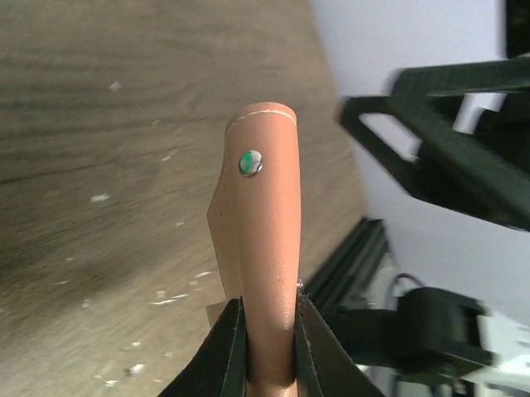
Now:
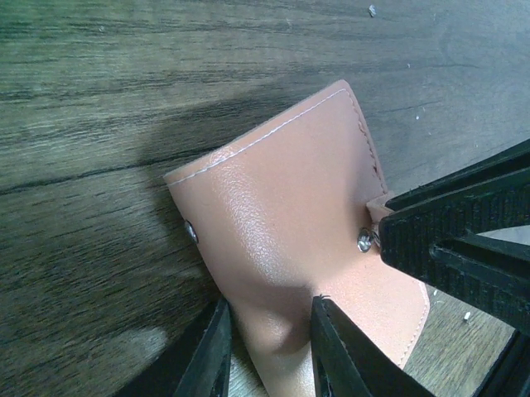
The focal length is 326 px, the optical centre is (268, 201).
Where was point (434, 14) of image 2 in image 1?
[182, 85]
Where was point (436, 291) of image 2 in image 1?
[192, 281]
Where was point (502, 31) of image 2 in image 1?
[256, 93]
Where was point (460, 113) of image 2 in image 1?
[212, 153]
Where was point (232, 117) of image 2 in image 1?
out of view
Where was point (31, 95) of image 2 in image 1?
out of view
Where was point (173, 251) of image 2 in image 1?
out of view
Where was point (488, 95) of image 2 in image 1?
hidden
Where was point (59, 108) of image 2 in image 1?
out of view
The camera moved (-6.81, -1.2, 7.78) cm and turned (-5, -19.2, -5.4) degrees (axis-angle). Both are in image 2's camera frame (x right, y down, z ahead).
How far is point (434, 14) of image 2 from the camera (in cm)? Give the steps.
Same point in image 1: (182, 85)
Lens distortion: small
Without the rotation = (182, 85) rotated by (5, 19.2, 5.4) degrees = (305, 53)
Parallax in x = 305 - 434 = -129 px
Pixels from centre = 305 - 268 = 37 px
Depth = (focal length * move right - pixels from centre * move ahead) / parallax = (326 * (-6.81) - 37 * 7.78) / (-129) = (-2220.06 - 287.86) / (-129) = -2507.92 / (-129) = 19.4 cm
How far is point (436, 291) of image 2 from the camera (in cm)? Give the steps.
Same point in image 1: (192, 281)
Lens distortion: small
Without the rotation = (192, 281) rotated by (5, 19.2, 5.4) degrees = (297, 248)
Parallax in x = 297 - 436 = -139 px
Pixels from centre = 297 - 268 = 29 px
Depth = (focal length * move right - pixels from centre * move ahead) / parallax = (326 * (-6.81) - 29 * 7.78) / (-139) = (-2220.06 - 225.62) / (-139) = -2445.68 / (-139) = 17.6 cm
